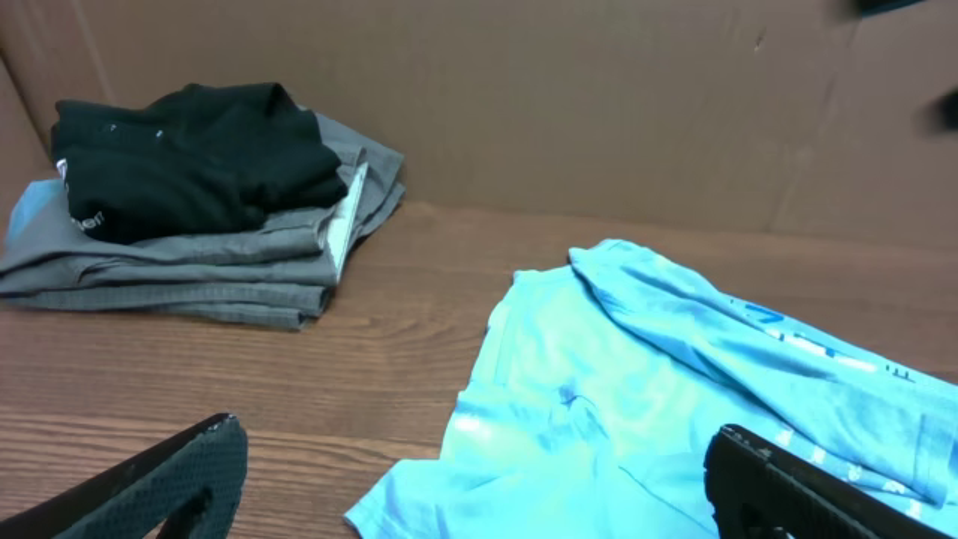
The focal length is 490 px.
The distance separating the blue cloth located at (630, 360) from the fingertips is 31.2 centimetres.
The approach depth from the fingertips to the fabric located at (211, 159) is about 33.4 centimetres.
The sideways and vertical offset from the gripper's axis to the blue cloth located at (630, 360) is 11.8 centimetres to the right and 15.8 centimetres down.
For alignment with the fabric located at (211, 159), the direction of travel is left.
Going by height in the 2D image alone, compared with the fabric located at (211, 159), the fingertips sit lower.
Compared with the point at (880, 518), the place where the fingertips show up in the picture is higher.
